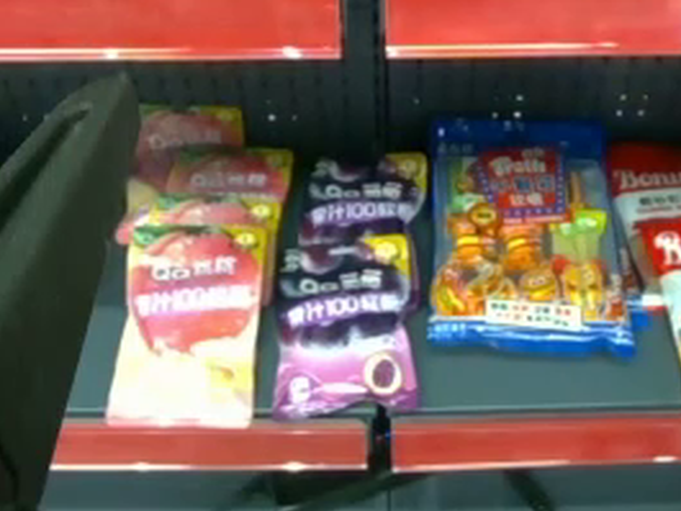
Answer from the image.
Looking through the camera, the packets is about 68 cm away.
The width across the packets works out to 15 cm.
